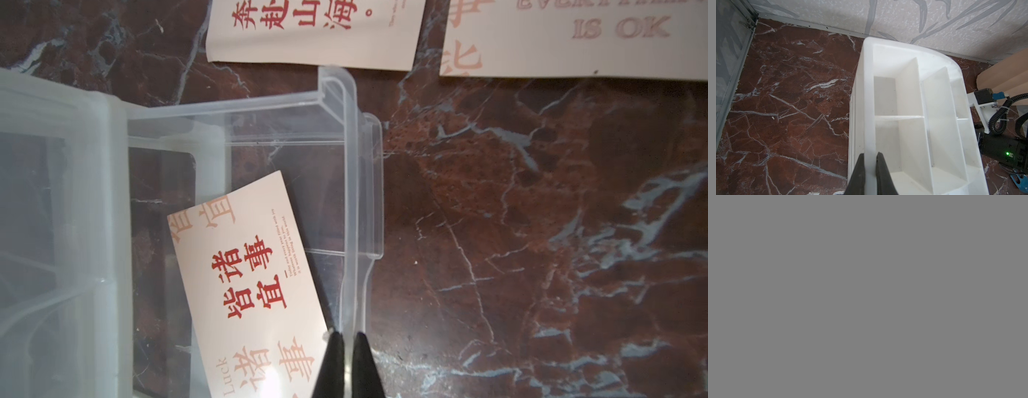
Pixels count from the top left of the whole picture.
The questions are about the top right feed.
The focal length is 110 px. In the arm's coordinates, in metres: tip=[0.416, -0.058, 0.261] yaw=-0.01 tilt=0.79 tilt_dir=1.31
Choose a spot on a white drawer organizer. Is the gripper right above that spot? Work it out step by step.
White drawer organizer: pixel (910, 94)
Spot straight below the gripper: (871, 158)
Gap right in the image ≈ 0.050 m
Gap up in the image ≈ 0.062 m
Image right, in the arm's axes = (cos(yaw), sin(yaw)) = (cos(-0.01), sin(-0.01)) = (1.000, -0.010)
Image up, in the arm's axes = (-sin(yaw), cos(yaw)) = (0.010, 1.000)
Move = gap right × image right + gap up × image up = 0.050 × (1.000, -0.010) + 0.062 × (0.010, 1.000) = (0.051, 0.061) m
New position = tip + move = (0.416, -0.058) + (0.051, 0.061) = (0.467, 0.003) m
Distance to move = √(0.051² + 0.061²) = 0.080 m
Lined up (within 0.02 m)? 0.080 ≥ 0.02, so no
